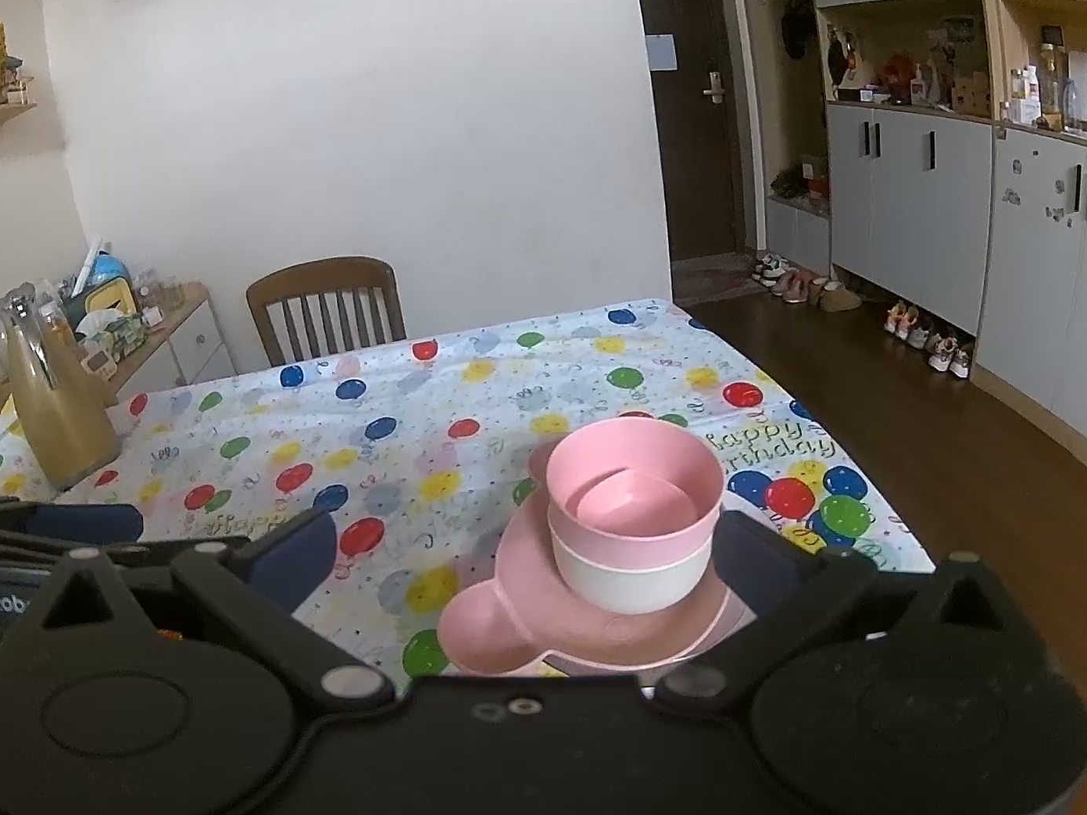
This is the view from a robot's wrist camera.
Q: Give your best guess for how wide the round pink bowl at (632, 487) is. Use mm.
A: It's about 108 mm across.
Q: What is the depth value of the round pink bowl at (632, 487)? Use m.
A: Roughly 0.392 m from the viewpoint.
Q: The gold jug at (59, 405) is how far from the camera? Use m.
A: About 0.613 m.
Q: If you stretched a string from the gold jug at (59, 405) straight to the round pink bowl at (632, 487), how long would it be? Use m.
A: Estimated: 0.752 m.
